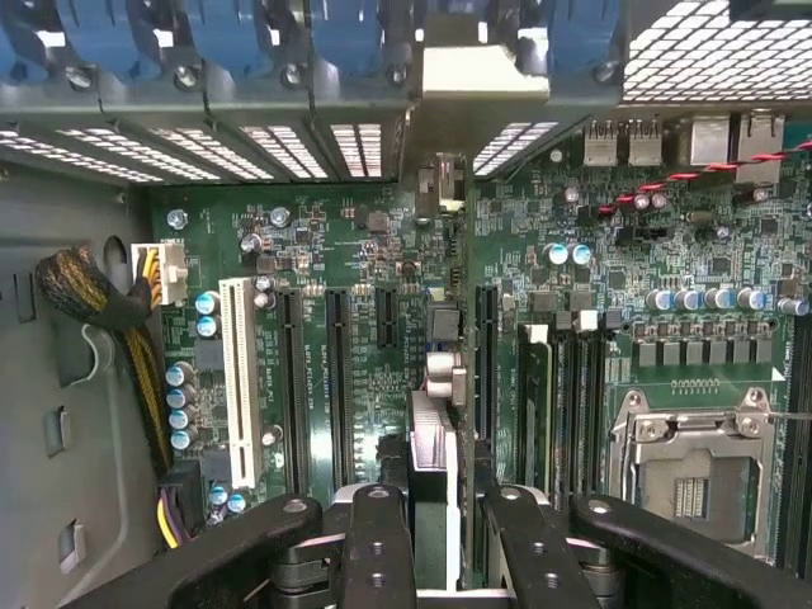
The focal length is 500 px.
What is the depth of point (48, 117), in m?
0.099
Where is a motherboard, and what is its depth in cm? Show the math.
Position in the image: (627, 324)
Opposite edges: (163, 334), (792, 358)
Size in the image = √((792 - 163)² + (358 - 334)²) = 629 px
Actual size ≈ 27.3 cm
Depth = focal length · actual size / size in the image = 500 · 27.3 / 629 = 21.7 cm
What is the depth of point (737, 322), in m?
0.217
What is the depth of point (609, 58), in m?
0.096
